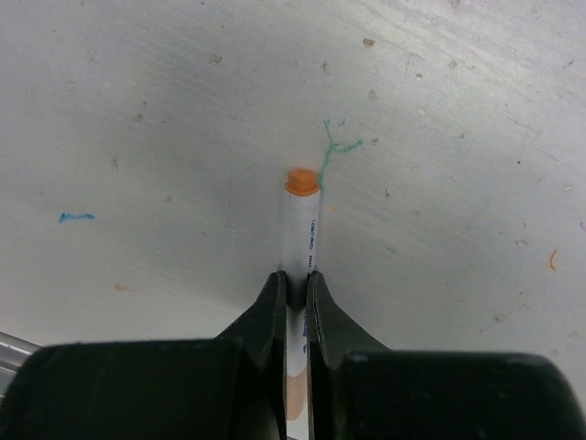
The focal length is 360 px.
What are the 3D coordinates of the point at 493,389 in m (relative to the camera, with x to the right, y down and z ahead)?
(0.017, 0.015, 0.032)

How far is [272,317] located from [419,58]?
9.3 cm

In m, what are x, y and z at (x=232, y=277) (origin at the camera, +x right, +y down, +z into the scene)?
(-0.029, 0.022, 0.155)

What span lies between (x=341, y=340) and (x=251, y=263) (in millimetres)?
75

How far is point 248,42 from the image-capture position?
117mm

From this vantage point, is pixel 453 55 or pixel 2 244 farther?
pixel 2 244

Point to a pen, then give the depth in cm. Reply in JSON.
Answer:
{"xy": [301, 230], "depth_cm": 13.7}

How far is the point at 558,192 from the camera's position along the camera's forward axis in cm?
12.9

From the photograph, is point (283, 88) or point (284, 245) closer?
point (283, 88)

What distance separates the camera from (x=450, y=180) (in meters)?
0.130

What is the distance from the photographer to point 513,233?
0.137 m

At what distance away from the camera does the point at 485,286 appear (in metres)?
0.147

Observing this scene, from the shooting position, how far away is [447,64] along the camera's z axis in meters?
0.115

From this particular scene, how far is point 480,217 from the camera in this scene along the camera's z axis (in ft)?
0.443

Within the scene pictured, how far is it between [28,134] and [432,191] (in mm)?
154

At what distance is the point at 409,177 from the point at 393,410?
0.110 meters

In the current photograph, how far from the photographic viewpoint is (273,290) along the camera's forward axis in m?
0.123

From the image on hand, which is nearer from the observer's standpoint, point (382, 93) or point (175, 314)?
point (382, 93)
